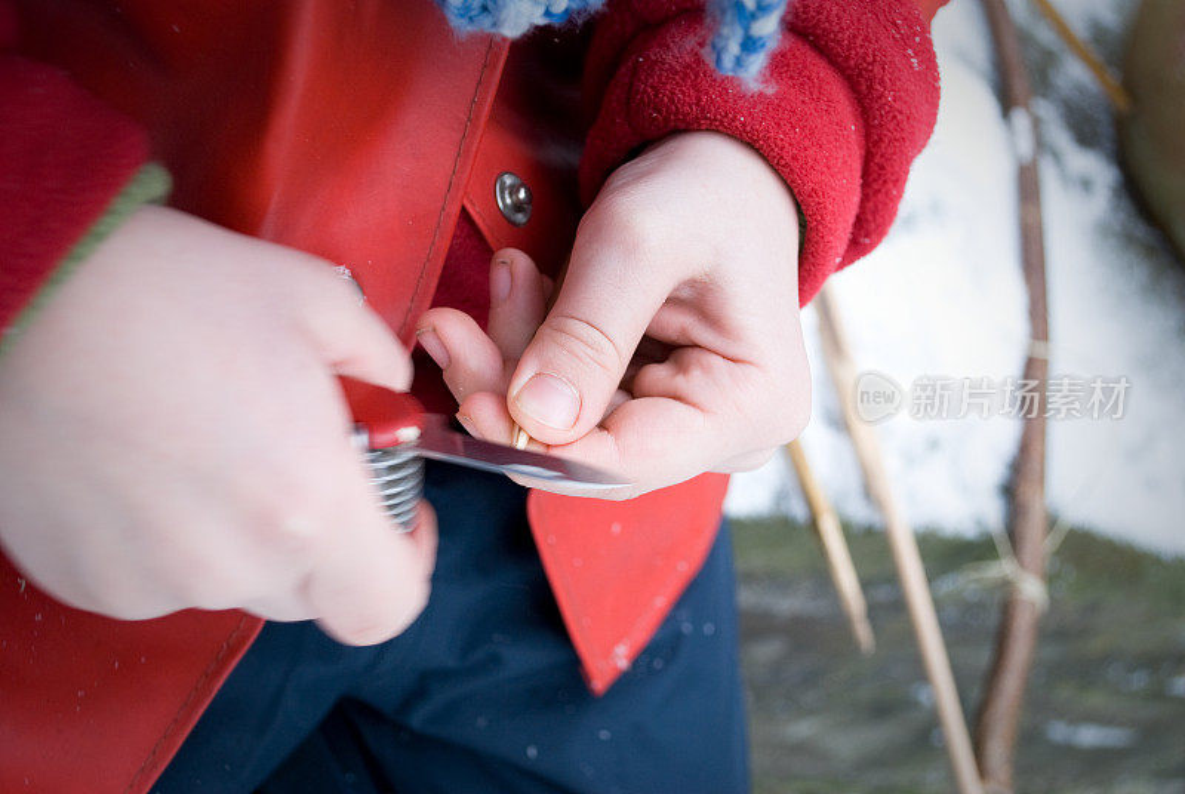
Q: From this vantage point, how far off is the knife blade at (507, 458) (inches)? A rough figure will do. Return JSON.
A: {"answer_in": 10}
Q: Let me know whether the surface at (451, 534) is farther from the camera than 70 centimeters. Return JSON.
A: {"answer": false}
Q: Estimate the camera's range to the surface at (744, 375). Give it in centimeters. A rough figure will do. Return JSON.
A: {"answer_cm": 29}
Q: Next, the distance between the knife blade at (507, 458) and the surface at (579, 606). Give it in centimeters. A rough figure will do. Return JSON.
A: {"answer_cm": 12}
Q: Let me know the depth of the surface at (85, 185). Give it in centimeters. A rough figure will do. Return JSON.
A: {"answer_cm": 20}
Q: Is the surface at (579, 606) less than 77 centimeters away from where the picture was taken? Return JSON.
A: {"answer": true}
